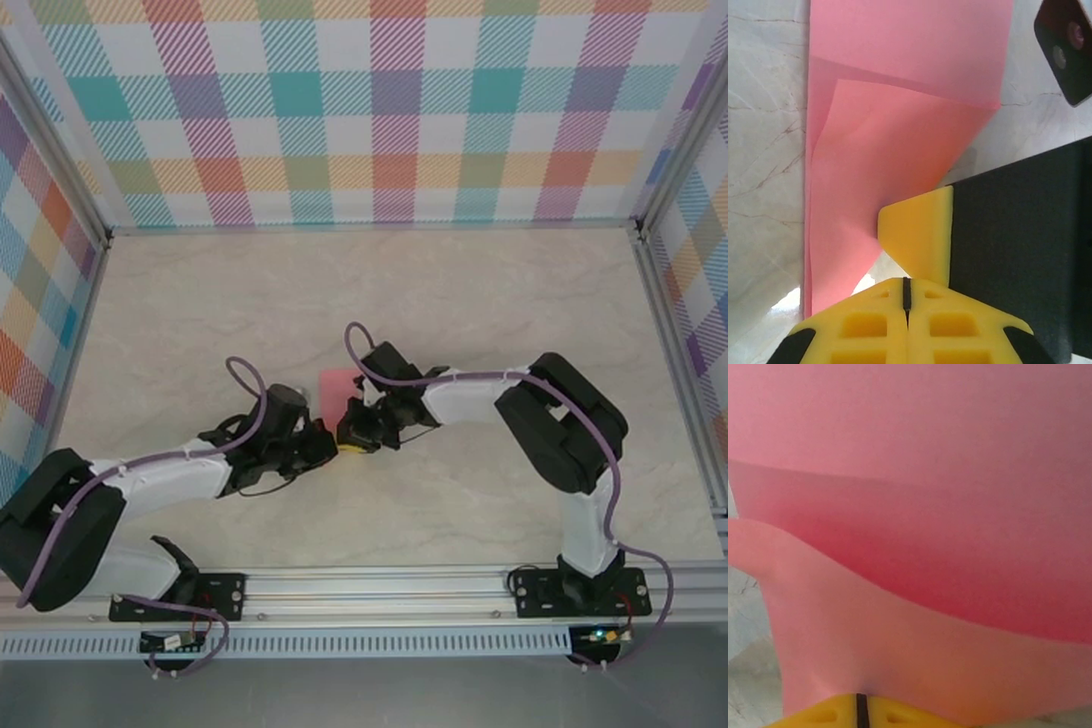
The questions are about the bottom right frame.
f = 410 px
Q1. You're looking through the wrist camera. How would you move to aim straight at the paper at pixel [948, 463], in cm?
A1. Right by 1.0 cm, then up by 6.0 cm

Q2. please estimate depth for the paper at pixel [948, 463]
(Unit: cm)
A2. About 5.5 cm

